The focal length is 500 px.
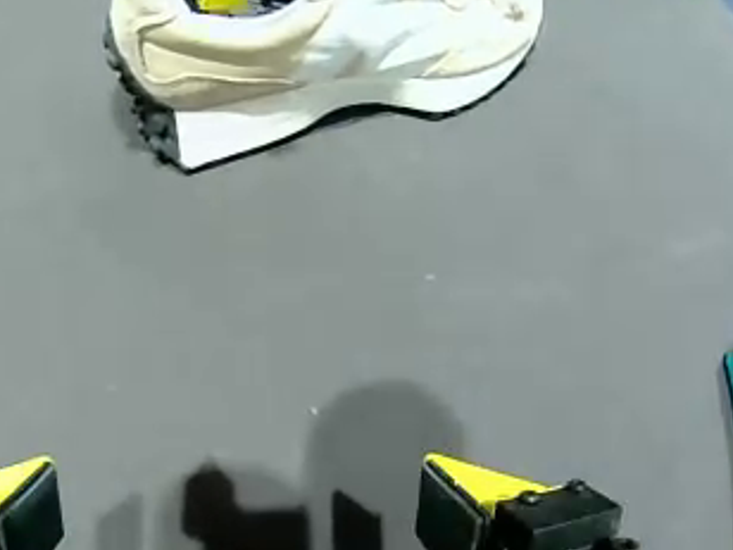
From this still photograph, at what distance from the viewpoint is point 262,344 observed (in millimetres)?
233

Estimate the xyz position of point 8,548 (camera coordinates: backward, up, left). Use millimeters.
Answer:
(-64, -51, 61)

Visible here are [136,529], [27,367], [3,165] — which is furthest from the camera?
[3,165]

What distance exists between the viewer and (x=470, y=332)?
9.82 inches

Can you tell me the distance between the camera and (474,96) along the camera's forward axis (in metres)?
0.30

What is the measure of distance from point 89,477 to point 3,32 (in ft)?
1.20

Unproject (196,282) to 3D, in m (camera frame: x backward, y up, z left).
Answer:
(-0.241, -0.003, 0.084)

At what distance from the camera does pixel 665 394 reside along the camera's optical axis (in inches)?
9.86

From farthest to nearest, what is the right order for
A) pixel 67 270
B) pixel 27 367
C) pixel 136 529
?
pixel 67 270
pixel 27 367
pixel 136 529

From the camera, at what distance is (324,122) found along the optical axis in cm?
29.1

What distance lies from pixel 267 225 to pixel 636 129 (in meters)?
0.28

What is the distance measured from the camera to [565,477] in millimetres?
225

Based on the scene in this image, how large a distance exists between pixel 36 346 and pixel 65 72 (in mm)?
203

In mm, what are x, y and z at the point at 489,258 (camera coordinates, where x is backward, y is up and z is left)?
(-267, 9, -67)

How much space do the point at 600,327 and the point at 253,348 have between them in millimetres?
188

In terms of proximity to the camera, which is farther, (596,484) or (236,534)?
(596,484)

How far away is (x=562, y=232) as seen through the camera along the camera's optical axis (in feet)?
0.92

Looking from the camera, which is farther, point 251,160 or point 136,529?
point 251,160

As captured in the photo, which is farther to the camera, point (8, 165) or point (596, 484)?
point (8, 165)

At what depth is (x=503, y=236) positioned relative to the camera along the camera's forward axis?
0.899 ft

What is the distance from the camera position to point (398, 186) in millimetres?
278

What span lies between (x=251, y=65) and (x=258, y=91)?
2.2 cm

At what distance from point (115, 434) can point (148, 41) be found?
0.19 m
